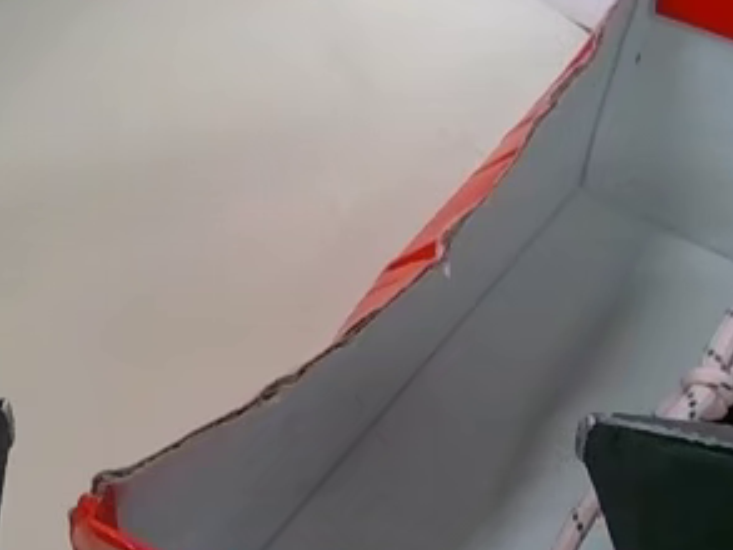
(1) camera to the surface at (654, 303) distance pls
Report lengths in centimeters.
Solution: 28 centimeters
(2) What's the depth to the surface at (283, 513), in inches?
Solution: 9 inches
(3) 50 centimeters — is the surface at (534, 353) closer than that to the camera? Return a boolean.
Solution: True
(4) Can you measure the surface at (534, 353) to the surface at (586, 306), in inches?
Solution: 1 inch
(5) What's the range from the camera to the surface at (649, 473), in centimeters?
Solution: 10 centimeters
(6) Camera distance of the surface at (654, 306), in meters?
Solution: 0.28 meters
